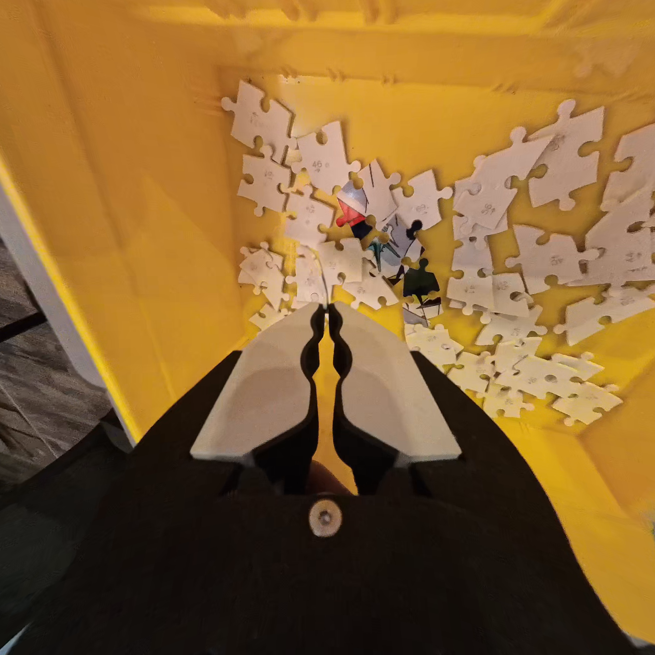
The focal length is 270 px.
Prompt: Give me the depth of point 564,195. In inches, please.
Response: roughly 4.9 inches

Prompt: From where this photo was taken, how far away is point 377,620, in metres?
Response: roughly 0.038 metres

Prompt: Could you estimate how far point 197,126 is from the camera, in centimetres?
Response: roughly 13.1 centimetres

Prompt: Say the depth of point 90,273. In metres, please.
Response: roughly 0.106 metres

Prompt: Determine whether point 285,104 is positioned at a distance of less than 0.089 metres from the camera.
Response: no

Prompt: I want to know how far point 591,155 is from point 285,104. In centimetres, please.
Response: roughly 13.8 centimetres

